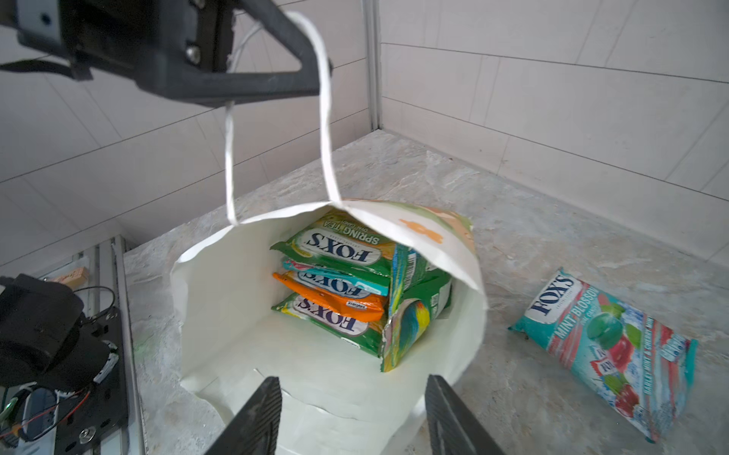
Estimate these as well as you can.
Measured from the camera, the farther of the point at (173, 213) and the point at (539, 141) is the point at (173, 213).
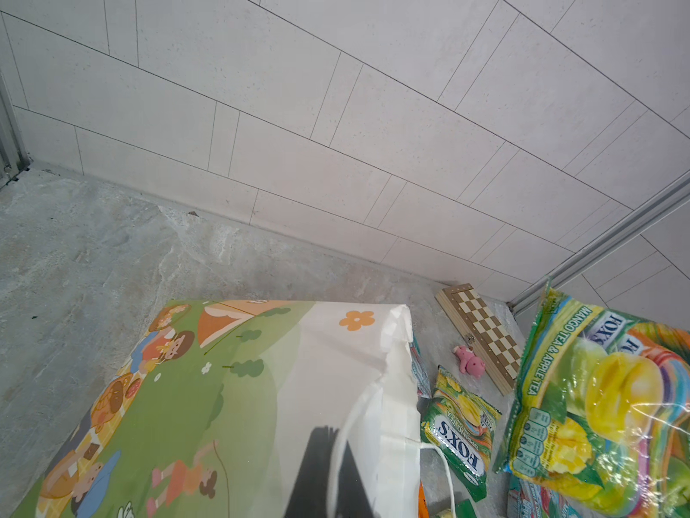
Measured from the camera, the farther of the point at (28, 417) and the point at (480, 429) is the point at (480, 429).
